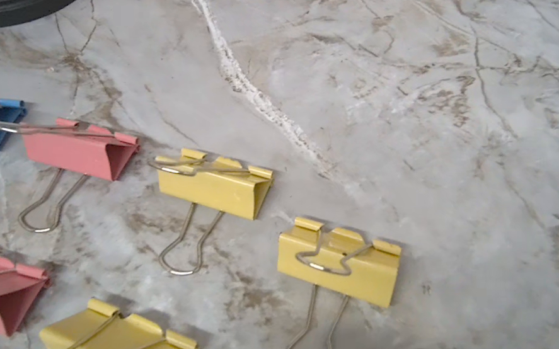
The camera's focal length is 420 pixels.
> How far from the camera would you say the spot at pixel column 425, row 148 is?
roughly 226 mm
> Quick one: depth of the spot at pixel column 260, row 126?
roughly 246 mm
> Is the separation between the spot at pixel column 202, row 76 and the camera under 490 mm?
yep
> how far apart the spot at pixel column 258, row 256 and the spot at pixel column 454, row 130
roughly 128 mm
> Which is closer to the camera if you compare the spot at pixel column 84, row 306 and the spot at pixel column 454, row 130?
the spot at pixel column 84, row 306
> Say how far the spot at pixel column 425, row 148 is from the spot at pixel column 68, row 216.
roughly 185 mm
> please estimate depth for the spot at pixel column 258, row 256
roughly 197 mm
